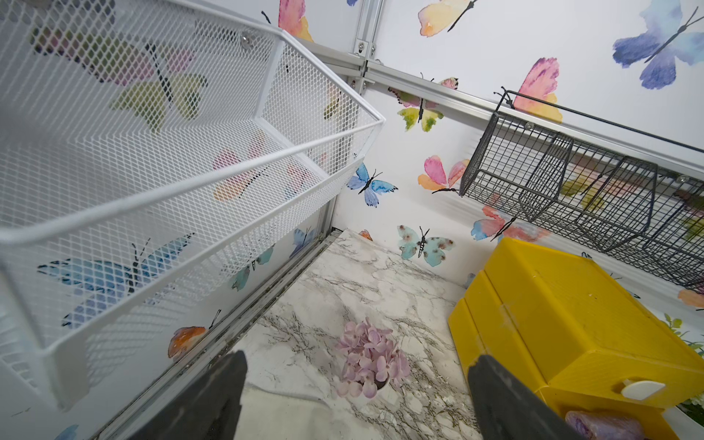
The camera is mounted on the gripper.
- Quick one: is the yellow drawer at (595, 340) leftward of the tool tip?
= No
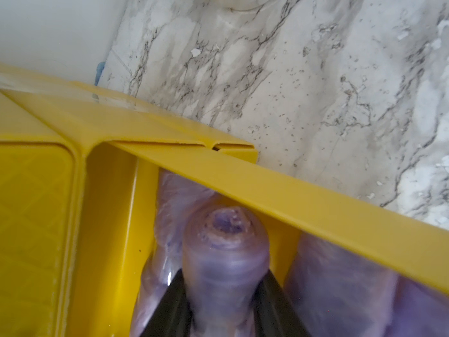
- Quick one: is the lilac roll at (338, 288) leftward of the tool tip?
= No
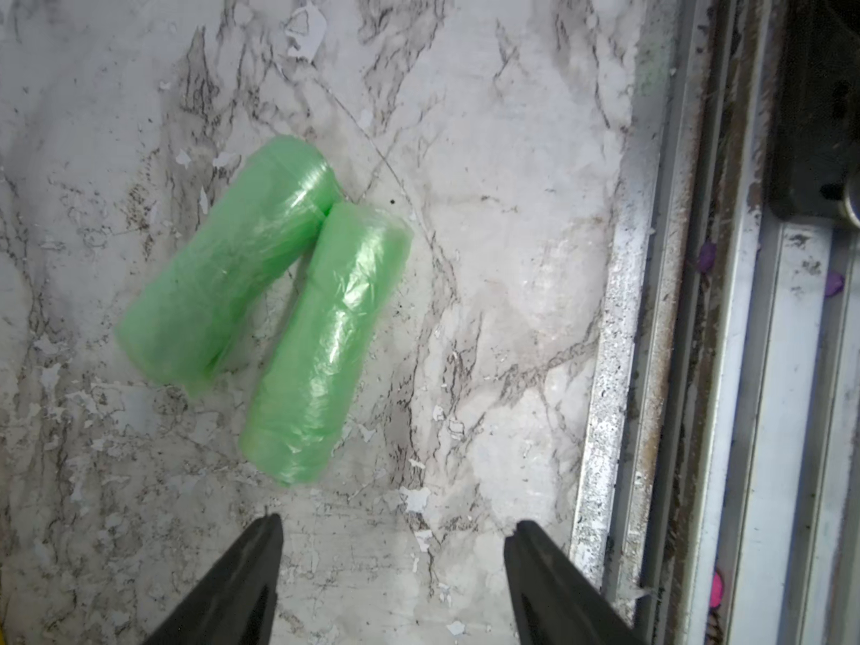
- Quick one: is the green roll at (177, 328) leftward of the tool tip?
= Yes
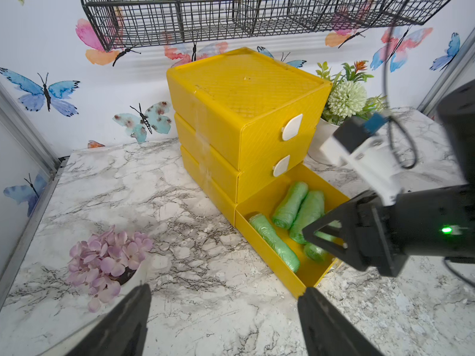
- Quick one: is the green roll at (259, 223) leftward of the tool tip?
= No
